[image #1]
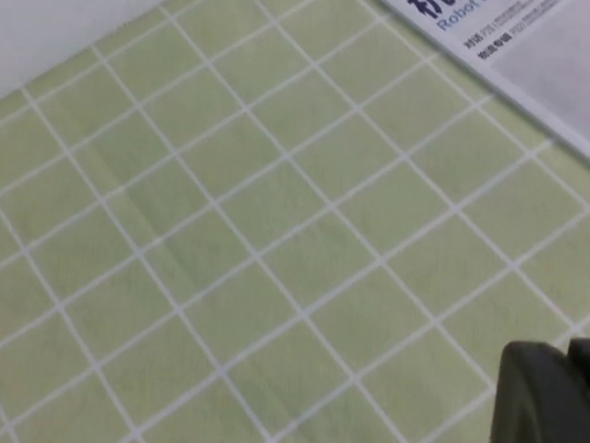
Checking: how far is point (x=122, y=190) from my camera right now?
I'd estimate 460 mm.
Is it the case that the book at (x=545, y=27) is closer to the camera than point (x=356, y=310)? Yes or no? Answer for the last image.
no
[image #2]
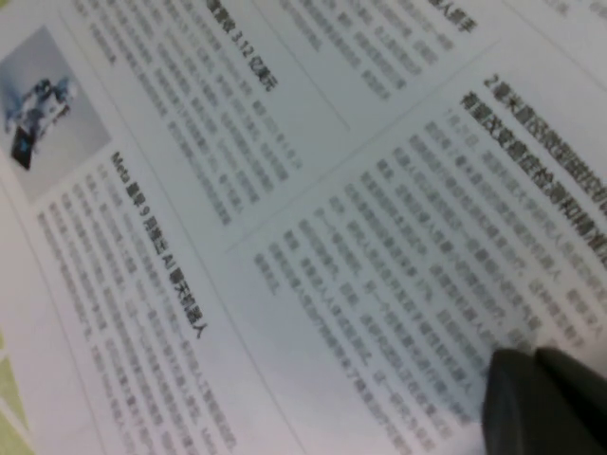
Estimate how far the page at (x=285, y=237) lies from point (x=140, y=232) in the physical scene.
About 44 mm, straight-line.
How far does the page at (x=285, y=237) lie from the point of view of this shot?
That's 147 mm.
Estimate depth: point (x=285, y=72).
Looks like 158 mm.
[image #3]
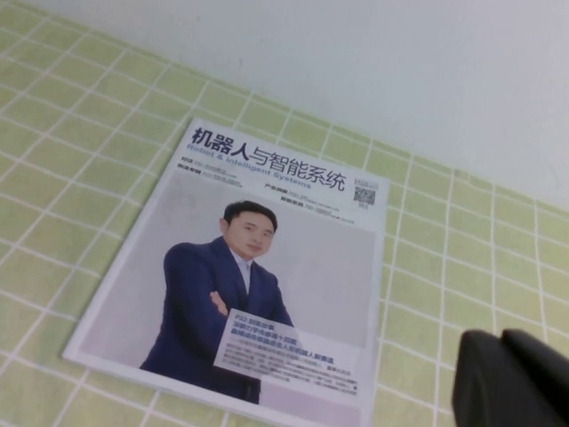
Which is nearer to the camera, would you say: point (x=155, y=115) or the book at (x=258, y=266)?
the book at (x=258, y=266)
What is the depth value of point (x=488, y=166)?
Looks like 579 mm.
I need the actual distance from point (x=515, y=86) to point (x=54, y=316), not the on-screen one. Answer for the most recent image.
440 mm or so.
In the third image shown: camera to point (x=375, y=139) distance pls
It's roughly 591 mm from the lens.
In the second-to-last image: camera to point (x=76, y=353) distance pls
Its depth is about 165 mm.
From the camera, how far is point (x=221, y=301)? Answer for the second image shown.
I'd say 150 mm.
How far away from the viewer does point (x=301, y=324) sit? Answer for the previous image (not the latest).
Approximately 141 mm.
